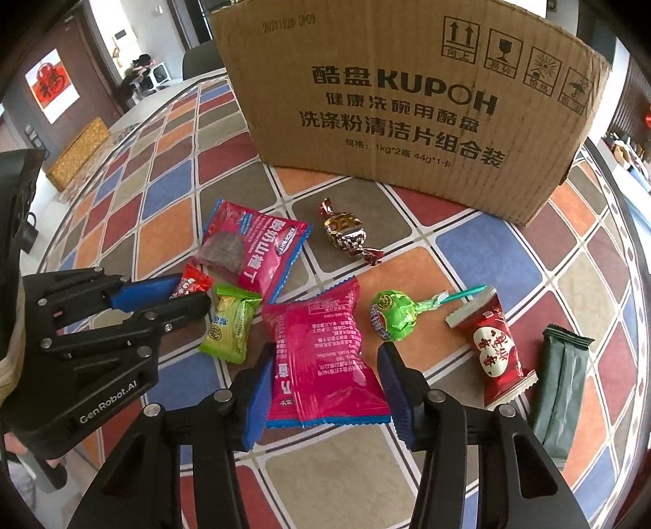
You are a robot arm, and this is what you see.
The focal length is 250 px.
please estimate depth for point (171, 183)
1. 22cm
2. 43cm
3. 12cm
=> 1
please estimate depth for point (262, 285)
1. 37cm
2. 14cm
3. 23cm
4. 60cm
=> 2
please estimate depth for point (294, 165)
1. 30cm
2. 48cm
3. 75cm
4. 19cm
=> 4
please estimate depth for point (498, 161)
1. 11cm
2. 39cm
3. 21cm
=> 1
